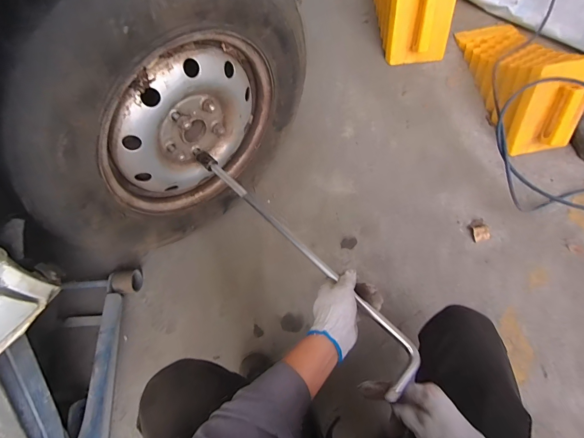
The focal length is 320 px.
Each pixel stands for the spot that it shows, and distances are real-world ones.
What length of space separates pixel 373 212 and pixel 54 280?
2.367 feet

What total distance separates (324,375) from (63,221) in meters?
0.454

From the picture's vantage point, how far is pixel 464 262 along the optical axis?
0.859 meters

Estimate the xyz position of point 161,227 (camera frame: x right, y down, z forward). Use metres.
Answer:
(-0.285, 0.018, 0.700)

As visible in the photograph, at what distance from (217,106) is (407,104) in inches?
25.34

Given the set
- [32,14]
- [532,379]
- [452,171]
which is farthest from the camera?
[452,171]

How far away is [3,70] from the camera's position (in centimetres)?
35.4

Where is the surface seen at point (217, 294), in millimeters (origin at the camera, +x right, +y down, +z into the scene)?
(-200, 204, 864)

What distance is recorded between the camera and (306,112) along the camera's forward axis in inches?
39.90

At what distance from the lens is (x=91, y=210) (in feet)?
1.714

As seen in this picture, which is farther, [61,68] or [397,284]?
[397,284]

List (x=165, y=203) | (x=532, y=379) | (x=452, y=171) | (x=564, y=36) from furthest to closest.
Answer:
(x=564, y=36), (x=452, y=171), (x=532, y=379), (x=165, y=203)

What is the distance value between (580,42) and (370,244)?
938mm

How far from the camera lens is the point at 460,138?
0.957m

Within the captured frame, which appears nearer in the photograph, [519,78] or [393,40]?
[519,78]

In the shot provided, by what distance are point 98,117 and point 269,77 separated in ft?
1.141

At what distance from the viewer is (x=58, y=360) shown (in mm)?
823

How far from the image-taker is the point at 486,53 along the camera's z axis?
977 mm

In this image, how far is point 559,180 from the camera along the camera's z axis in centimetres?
92.3

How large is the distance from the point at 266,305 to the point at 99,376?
411 millimetres

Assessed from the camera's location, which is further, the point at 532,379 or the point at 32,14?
the point at 532,379

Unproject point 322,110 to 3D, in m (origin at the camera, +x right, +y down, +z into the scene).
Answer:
(0.095, -0.341, 1.008)

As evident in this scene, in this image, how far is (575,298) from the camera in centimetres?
82.3
